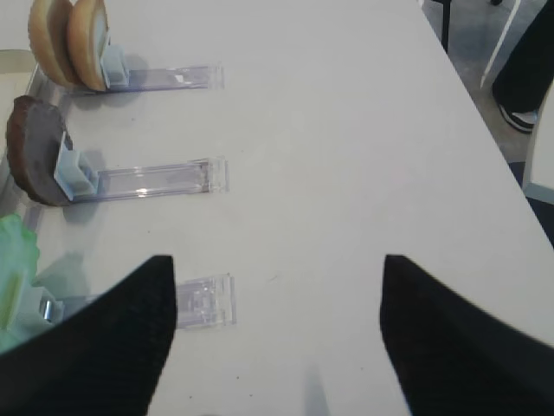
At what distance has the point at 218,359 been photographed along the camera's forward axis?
304 mm

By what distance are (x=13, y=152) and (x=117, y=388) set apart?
285 millimetres

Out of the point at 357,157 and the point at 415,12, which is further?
the point at 415,12

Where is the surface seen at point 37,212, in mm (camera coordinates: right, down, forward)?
(-215, 16, 378)

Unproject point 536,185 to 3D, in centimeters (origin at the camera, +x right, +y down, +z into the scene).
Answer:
(28.9, -1.1, 48.0)

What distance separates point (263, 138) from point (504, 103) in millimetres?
1425

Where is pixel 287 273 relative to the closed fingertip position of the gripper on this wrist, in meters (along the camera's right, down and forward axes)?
(0.007, 0.039, 0.222)

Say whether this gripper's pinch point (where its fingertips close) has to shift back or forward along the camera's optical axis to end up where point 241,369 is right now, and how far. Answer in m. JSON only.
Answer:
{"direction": "forward", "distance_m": 0.178}

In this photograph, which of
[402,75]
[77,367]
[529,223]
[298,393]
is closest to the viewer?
[77,367]

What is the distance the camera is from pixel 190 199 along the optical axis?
0.388 metres

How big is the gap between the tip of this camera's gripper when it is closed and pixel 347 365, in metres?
0.210

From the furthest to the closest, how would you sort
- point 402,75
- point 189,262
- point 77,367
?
point 402,75 > point 189,262 > point 77,367

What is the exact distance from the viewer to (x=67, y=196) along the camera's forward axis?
0.368 metres

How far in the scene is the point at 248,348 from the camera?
0.308 m

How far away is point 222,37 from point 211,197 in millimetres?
249

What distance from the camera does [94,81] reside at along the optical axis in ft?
1.426

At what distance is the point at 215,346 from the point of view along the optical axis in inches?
12.18

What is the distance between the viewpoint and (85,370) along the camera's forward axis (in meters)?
0.069

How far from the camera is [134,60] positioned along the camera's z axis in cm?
50.7

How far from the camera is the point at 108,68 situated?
1.476 ft

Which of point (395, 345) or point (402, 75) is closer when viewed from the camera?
point (395, 345)

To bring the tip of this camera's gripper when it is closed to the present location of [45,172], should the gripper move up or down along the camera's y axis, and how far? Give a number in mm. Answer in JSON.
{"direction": "up", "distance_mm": 43}

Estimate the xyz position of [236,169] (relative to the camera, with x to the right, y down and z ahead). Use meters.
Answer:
(-0.041, -0.025, 0.409)

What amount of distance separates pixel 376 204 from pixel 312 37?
0.262 meters

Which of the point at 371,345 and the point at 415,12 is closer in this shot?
the point at 371,345

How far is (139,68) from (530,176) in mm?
467

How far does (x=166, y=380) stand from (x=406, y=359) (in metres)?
0.238
